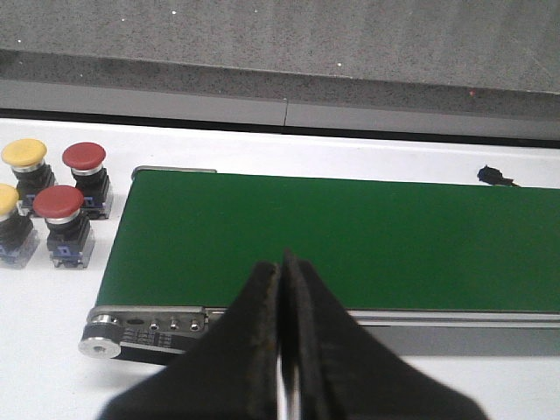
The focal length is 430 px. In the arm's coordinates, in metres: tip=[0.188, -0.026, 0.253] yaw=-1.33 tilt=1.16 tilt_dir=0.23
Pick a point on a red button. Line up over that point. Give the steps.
Red button: at (82, 157)
Spot straight below the gripper: below the image
Gap right in the image ≈ -0.176 m
Gap up in the image ≈ 0.260 m
Image right, in the arm's axes = (cos(yaw), sin(yaw)) = (cos(-1.33), sin(-1.33)) = (0.238, -0.971)
Image up, in the arm's axes = (-sin(yaw), cos(yaw)) = (0.971, 0.238)
Move = gap right · image right + gap up · image up = -0.176 · (0.238, -0.971) + 0.260 · (0.971, 0.238) = (0.211, 0.233) m
Goal = tip + move = (0.188, -0.026) + (0.211, 0.233) = (0.399, 0.207) m
Length of the move = √(0.211² + 0.233²) = 0.314 m
Lined up before the move (within 0.02 m)? 0.314 ≥ 0.02, so no
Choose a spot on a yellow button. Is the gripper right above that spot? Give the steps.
Yellow button: at (26, 152)
Spot straight below the gripper: below the image
Gap right in the image ≈ -0.226 m
Gap up in the image ≈ 0.258 m
Image right, in the arm's axes = (cos(yaw), sin(yaw)) = (cos(-1.33), sin(-1.33)) = (0.238, -0.971)
Image up, in the arm's axes = (-sin(yaw), cos(yaw)) = (0.971, 0.238)
Move = gap right · image right + gap up · image up = -0.226 · (0.238, -0.971) + 0.258 · (0.971, 0.238) = (0.197, 0.281) m
Goal = tip + move = (0.188, -0.026) + (0.197, 0.281) = (0.385, 0.255) m
Length of the move = √(0.197² + 0.281²) = 0.343 m
Lined up (within 0.02 m)? 0.343 ≥ 0.02, so no
